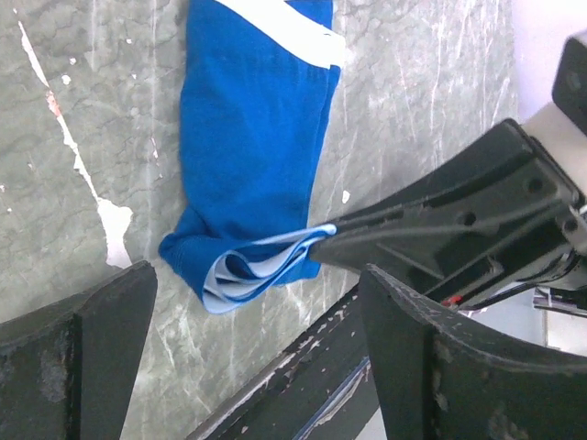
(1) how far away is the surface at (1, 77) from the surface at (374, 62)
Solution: roughly 26.1 cm
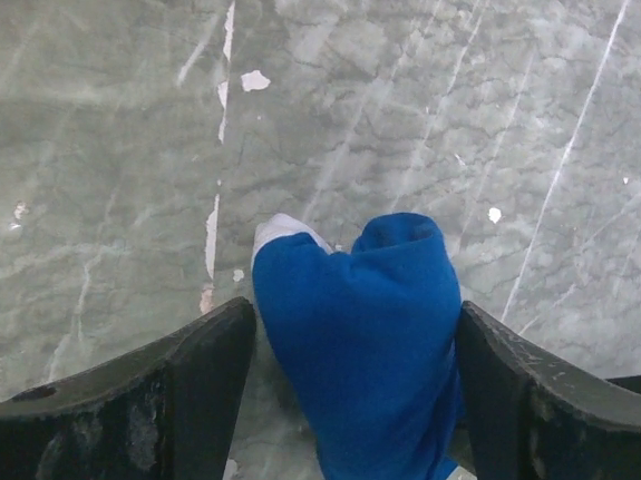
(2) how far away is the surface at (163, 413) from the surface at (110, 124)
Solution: roughly 8.3 cm
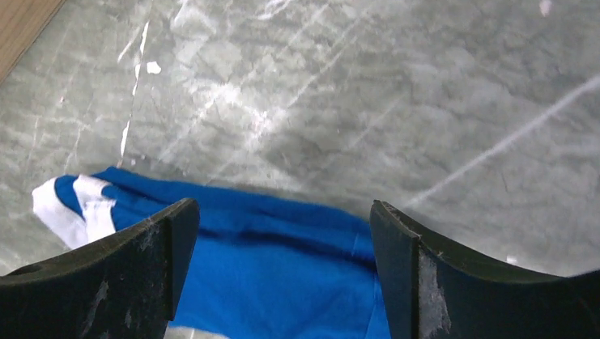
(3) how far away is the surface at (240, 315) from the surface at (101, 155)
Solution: roughly 13.0 cm
